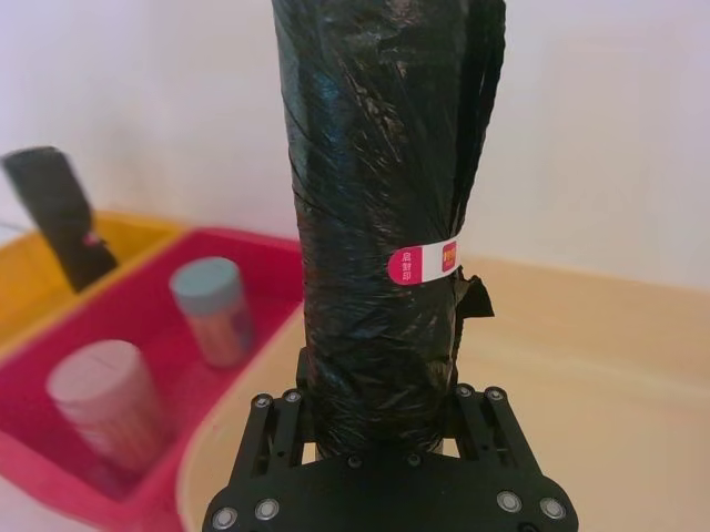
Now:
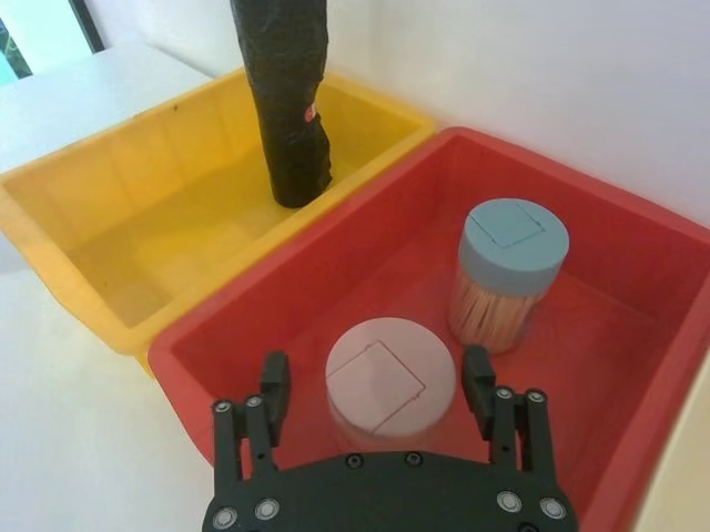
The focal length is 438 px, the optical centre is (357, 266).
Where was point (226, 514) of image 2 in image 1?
on the gripper
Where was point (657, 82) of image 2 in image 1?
hidden
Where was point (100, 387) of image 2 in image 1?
out of view
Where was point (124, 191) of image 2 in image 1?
out of view
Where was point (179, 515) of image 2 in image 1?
out of view
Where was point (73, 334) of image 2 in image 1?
out of view
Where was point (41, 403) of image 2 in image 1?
out of view
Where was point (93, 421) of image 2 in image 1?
out of view
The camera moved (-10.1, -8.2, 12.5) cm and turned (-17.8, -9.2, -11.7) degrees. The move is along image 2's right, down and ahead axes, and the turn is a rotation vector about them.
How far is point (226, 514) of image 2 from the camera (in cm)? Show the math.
Same point in image 1: it moves with the camera, so can't triangulate
Estimated depth ≈ 10.2 cm
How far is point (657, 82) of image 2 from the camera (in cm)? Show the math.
Same point in image 1: hidden, so can't triangulate
Estimated depth ≈ 23.4 cm
